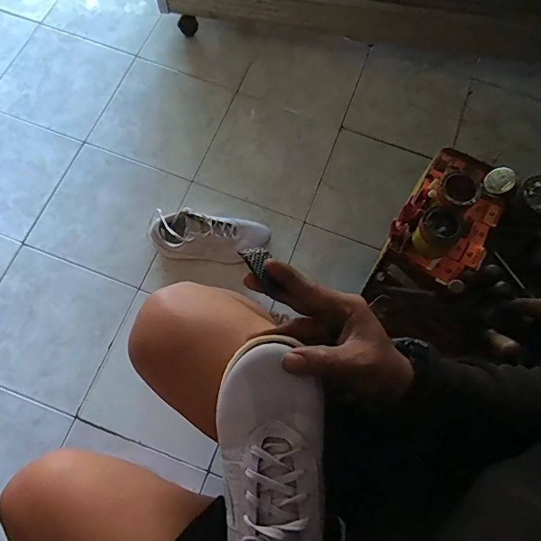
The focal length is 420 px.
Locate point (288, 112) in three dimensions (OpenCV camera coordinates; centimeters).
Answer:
(5.0, -43.3, 114.7)

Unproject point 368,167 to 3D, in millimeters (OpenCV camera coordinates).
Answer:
(253, -268, 1088)

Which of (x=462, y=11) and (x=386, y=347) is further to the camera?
(x=462, y=11)

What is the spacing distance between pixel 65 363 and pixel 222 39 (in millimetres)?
939

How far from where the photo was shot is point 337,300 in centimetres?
36.0

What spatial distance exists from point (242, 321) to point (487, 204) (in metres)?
0.462

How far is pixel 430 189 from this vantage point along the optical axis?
0.631m

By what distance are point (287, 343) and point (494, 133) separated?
1146mm

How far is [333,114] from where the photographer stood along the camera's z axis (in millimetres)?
1122

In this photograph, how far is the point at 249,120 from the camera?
114.8cm

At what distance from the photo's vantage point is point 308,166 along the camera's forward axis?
1101 mm

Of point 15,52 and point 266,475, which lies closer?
point 266,475

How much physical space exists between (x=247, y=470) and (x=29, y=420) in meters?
0.733

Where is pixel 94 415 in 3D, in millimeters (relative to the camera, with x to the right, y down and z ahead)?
(-370, 304, 879)

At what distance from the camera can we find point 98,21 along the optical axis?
3.935 ft

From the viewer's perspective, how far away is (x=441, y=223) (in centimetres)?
61.8

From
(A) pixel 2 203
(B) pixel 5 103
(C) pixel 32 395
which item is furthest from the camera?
(B) pixel 5 103

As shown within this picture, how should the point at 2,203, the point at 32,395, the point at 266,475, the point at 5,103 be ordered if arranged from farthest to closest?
the point at 5,103
the point at 2,203
the point at 32,395
the point at 266,475

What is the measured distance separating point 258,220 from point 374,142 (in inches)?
14.96

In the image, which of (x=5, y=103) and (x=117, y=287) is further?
(x=5, y=103)

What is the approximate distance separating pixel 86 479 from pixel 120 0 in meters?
1.298

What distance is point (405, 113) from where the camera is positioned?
3.870 feet

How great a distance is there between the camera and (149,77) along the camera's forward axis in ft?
3.795
